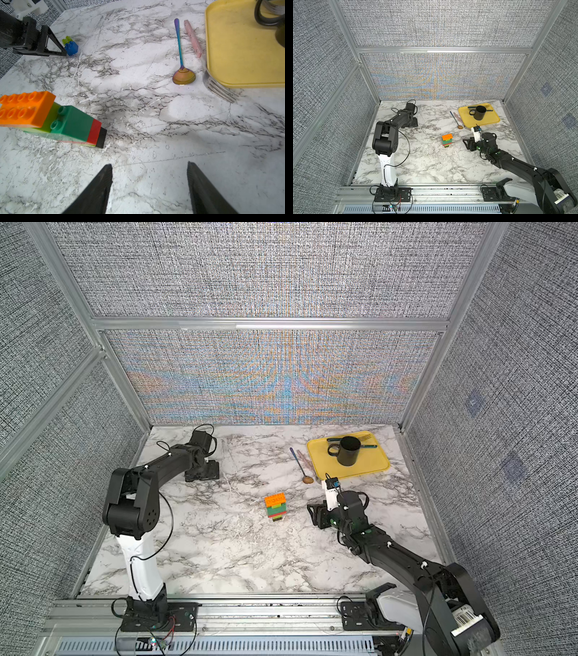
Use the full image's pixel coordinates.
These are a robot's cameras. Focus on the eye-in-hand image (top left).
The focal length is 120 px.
Q: I'm trying to figure out how much farther back the spoon at pixel [183, 73] is than the fork at pixel [220, 91]. Any idea? No need to be exact. Use a full sentence.
A: Along the optical axis, the spoon at pixel [183, 73] lies beyond the fork at pixel [220, 91] by 0.03 m.
Q: Which is closer to where the photo was taken from, the surface at [13, 180] or the surface at [153, 134]? Use a full sentence.
A: Of the surface at [153, 134] and the surface at [13, 180], the one nearer the lens is the surface at [153, 134].
Q: how far apart the spoon at pixel [183, 73] and the fork at pixel [220, 91]
No need to be exact. Use a full sentence.
A: As the crow flies, the spoon at pixel [183, 73] to the fork at pixel [220, 91] is 0.06 m.
Q: From where the camera is, is the surface at [142, 138] the more distant one compared to the surface at [12, 100]?
A: Yes.
Q: From where this photo was taken, how far away is the surface at [137, 98]? No need to be exact. Use a full sentence.
A: Seen from the camera, the surface at [137, 98] lies at a depth of 0.24 m.
